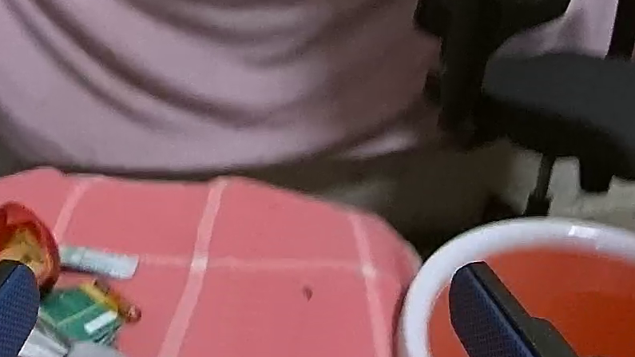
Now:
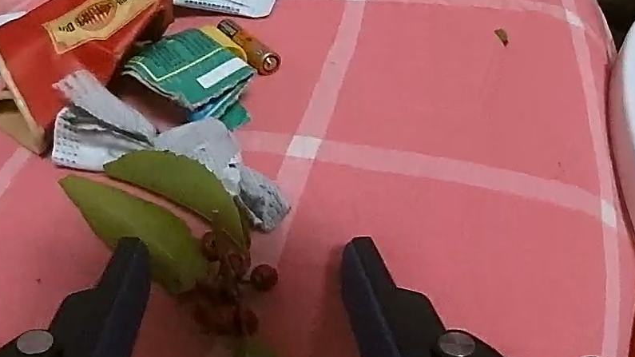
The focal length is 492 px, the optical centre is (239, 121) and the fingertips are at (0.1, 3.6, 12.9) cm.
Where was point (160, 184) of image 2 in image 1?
out of view
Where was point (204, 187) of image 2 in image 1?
out of view
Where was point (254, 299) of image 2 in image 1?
out of view
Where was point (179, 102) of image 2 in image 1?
[72, 341]
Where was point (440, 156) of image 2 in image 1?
out of view
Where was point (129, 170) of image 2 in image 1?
out of view
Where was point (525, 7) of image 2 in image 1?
[328, 266]
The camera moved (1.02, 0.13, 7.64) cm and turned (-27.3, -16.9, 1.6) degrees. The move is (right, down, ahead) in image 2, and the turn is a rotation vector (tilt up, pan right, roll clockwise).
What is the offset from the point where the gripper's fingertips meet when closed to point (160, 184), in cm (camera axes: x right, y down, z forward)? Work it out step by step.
Same point in image 1: out of view, so can't triangulate
Depth by eye: about 13.9 cm
Right of the camera = (x - centre x) * depth / focal length = (160 - 239) * 13.9 / 492 = -2.2 cm
Down from the camera = (y - centre y) * depth / focal length = (184 - 121) * 13.9 / 492 = 1.8 cm
Offset = (right, down, depth) - fingertips = (-2.2, 1.8, 13.9) - (0.1, 3.6, 12.9) = (-2.3, -1.8, 1.0) cm
Is that point where the fingertips would close? maybe
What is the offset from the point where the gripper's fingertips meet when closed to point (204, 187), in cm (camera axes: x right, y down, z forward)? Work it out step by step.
Same point in image 1: out of view, so can't triangulate
Depth by eye: about 13.3 cm
Right of the camera = (x - centre x) * depth / focal length = (204 - 239) * 13.3 / 492 = -0.9 cm
Down from the camera = (y - centre y) * depth / focal length = (187 - 121) * 13.3 / 492 = 1.8 cm
Offset = (right, down, depth) - fingertips = (-0.9, 1.8, 13.3) - (0.1, 3.6, 12.9) = (-1.0, -1.8, 0.4) cm
Is that point where the fingertips would close? maybe
